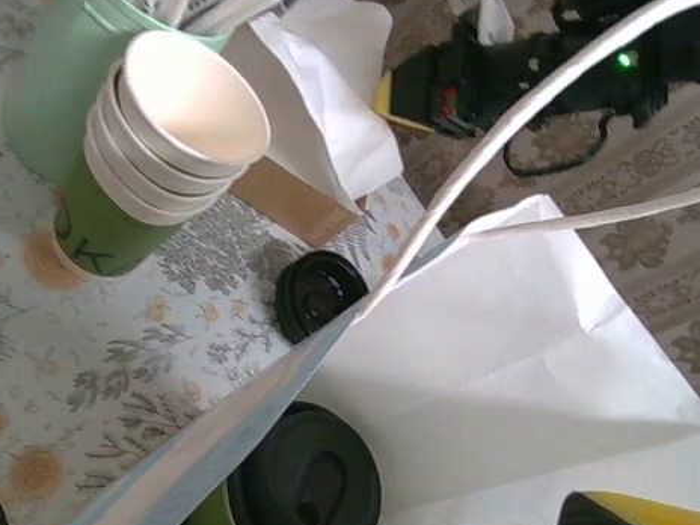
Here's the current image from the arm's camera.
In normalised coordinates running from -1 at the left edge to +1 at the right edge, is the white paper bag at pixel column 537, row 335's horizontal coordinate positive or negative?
Positive
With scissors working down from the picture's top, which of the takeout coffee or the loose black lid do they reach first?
The loose black lid
